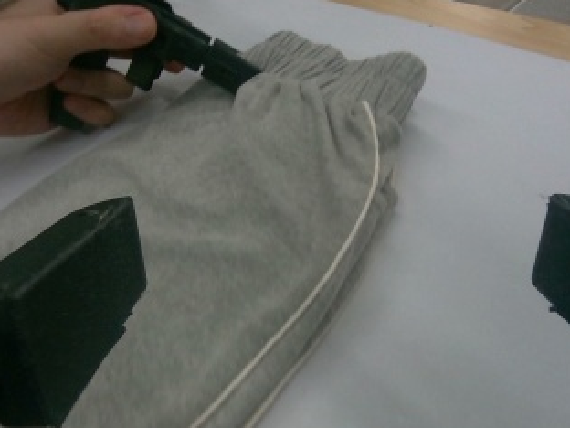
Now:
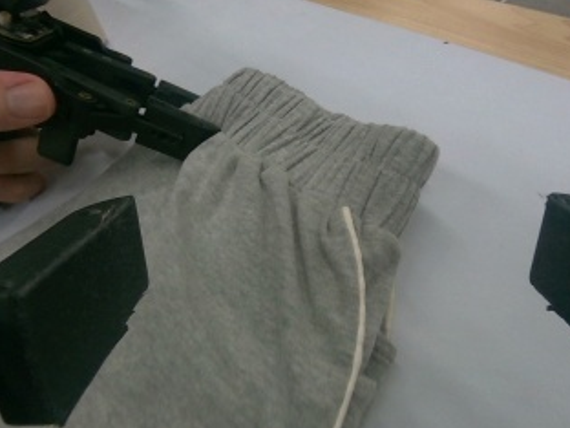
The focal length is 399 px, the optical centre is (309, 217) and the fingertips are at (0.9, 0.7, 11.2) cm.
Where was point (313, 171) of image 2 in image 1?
[338, 87]
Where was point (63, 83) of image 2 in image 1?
[159, 20]
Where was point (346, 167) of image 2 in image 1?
[362, 82]
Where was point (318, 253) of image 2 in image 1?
[345, 128]
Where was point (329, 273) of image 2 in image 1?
[354, 138]
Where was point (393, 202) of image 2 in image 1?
[396, 98]
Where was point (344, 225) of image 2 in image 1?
[364, 108]
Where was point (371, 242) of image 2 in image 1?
[382, 123]
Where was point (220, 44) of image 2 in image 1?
[250, 27]
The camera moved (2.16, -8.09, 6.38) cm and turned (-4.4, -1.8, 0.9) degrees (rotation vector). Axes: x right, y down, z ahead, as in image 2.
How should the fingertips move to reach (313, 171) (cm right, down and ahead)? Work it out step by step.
In image 1: (338, 87)
Lens distortion: small
With the camera's turn undone = (338, 87) rotated by (4.4, 1.8, -0.9) degrees = (349, 51)
Parallax in y = 51 − 171 = -120 px
Pixels from centre = 51 − 217 = -166 px
Depth = (focal length × move down − pixels from centre × move ahead) ÷ parallax = (399 × (-8.09) − (-166) × 6.38) ÷ (-120) = (-3227.91 − (-1059.08)) ÷ (-120) = -2168.83 ÷ (-120) = 18.1 cm
Right of the camera = (x − centre x) × depth ÷ focal length = (313 − 309) × 18.1 ÷ 399 = 0.2 cm
Down from the camera = (y − centre y) × depth ÷ focal length = (171 − 217) × 18.1 ÷ 399 = -2.1 cm
From the fingertips = (right, down, depth) − fingertips = (0.2, -2.1, 18.1) − (0.9, 0.7, 11.2) = (-0.7, -2.8, 6.9) cm
If I closed now, would that point be between the fingertips? no
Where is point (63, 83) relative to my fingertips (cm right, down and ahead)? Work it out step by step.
In image 1: (159, 20)
Lens distortion: small
With the camera's turn undone = (159, 20) rotated by (4.4, 1.8, -0.9) degrees = (164, -15)
Parallax in x = 164 − 63 = 101 px
Pixels from centre = 164 − 309 = -145 px
Depth = (focal length × move right − pixels from centre × move ahead) ÷ parallax = (399 × 2.16 − (-145) × 6.38) ÷ 101 = (861.84 − (-925.1)) ÷ 101 = 1786.94 ÷ 101 = 17.7 cm
Right of the camera ≈ -11.1 cm
Down from the camera ≈ -6.0 cm
From the fingertips = (right, down, depth) − fingertips = (-11.1, -6.0, 17.7) − (0.9, 0.7, 11.2) = (-12.0, -6.7, 6.5) cm
If I closed now, would that point be between the fingertips? no
